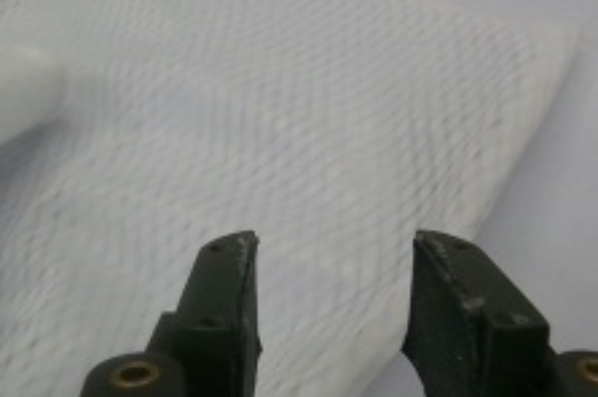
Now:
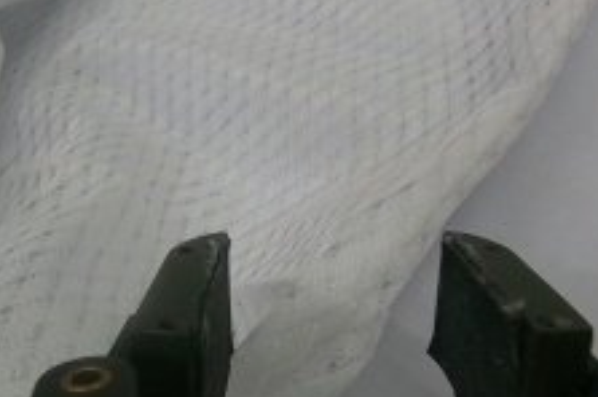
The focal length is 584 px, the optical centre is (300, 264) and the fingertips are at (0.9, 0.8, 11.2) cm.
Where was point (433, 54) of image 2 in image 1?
[369, 213]
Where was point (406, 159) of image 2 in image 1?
[362, 303]
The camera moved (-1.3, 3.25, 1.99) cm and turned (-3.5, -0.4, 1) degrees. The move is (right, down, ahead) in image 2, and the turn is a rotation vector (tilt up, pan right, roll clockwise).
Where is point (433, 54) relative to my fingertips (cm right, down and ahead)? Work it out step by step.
Match in image 1: (369, 213)
Lens distortion: small
With the camera's turn undone = (369, 213) rotated by (3.5, 0.4, -1) degrees = (372, 176)
Parallax in y = 176 - 54 = 122 px
Pixels from centre = 176 - 264 = -88 px
Depth = (focal length * move down - pixels from centre * move ahead) / parallax = (584 * 3.25 - (-88) * 1.99) / 122 = (1898 - (-175.12)) / 122 = 2073.12 / 122 = 17.0 cm
Right of the camera = (x - centre x) * depth / focal length = (433 - 300) * 17.0 / 584 = 3.9 cm
Down from the camera = (y - centre y) * depth / focal length = (54 - 264) * 17.0 / 584 = -6.1 cm
From the fingertips = (right, down, depth) - fingertips = (3.9, -6.1, 17.0) - (0.9, 0.8, 11.2) = (3.0, -6.9, 5.8) cm
Between the fingers? no
